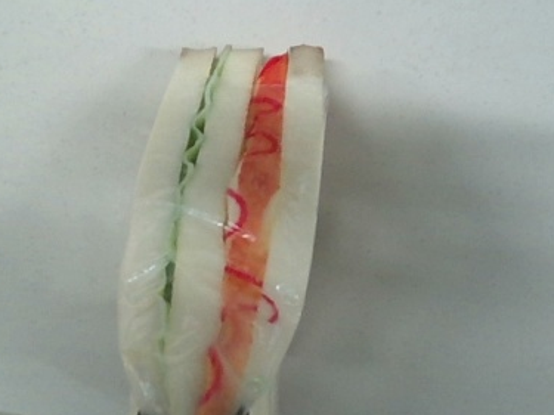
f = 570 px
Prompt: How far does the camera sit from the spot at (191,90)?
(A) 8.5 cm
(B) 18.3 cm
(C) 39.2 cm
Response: (B)

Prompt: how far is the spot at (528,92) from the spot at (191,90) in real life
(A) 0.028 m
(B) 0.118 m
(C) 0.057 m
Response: (B)

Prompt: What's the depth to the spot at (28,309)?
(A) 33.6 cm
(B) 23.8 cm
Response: (B)

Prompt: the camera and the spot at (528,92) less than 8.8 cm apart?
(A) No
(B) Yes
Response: (A)

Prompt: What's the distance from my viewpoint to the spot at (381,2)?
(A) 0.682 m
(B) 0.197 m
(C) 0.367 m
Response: (B)

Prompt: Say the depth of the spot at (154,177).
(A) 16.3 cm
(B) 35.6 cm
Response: (A)

